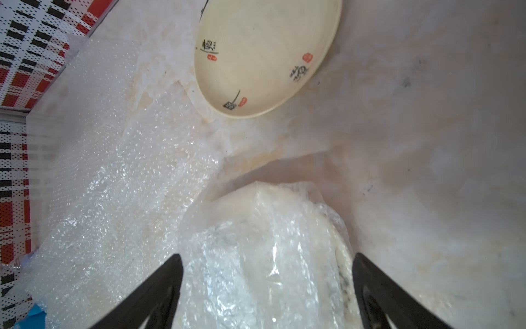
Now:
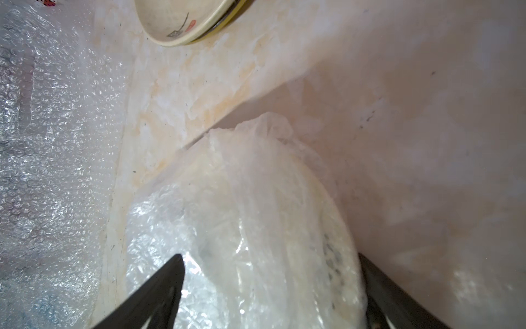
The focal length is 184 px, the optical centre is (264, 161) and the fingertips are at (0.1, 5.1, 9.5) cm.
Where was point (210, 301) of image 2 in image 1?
[251, 311]
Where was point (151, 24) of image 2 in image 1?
[208, 93]
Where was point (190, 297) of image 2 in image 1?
[235, 308]
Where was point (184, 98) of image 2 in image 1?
[225, 146]
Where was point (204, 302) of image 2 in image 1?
[246, 312]
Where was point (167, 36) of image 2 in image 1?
[223, 106]
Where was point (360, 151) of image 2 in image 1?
[362, 210]
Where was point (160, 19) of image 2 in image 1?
[215, 89]
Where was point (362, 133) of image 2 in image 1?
[364, 198]
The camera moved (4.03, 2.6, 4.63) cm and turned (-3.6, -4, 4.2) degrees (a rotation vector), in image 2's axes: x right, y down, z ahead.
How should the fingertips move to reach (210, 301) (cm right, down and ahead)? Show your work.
In image 1: (251, 311)
Lens distortion: small
Corrected for the turn = (251, 311) rotated by (3.6, 4, -4.2) degrees = (274, 293)
Parallax in x = 274 − 210 = 64 px
Pixels from centre = 274 − 264 = 10 px
Depth = (focal length × move right − pixels from centre × move ahead) / parallax = (184 × 4.03 − 10 × 4.63) / 64 = (741.52 − 46.3) / 64 = 695.22 / 64 = 10.9 cm
Right of the camera ≈ -3.2 cm
Down from the camera ≈ 7.7 cm
From the fingertips = (right, down, depth) − fingertips = (-3.2, 7.7, 10.9) − (0.1, 5.1, 9.5) = (-3.3, 2.6, 1.4) cm
Would the fingertips close on that exact spot? no
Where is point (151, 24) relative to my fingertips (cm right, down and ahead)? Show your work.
In image 1: (208, 93)
Lens distortion: small
Corrected for the turn = (208, 93) rotated by (3.6, 4, -4.2) degrees = (215, 85)
Parallax in x = 215 − 151 = 64 px
Pixels from centre = 215 − 264 = -49 px
Depth = (focal length × move right − pixels from centre × move ahead) / parallax = (184 × 4.03 − (-49) × 4.63) / 64 = (741.52 − (-226.87)) / 64 = 968.39 / 64 = 15.1 cm
Right of the camera ≈ -9.3 cm
Down from the camera ≈ -10.5 cm
From the fingertips = (right, down, depth) − fingertips = (-9.3, -10.5, 15.1) − (0.1, 5.1, 9.5) = (-9.4, -15.6, 5.6) cm
Would the fingertips close on that exact spot? no
